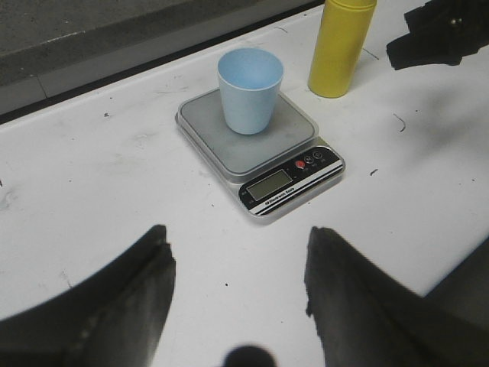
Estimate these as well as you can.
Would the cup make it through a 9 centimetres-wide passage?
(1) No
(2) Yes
2
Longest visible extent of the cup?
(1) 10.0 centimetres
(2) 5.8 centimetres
1
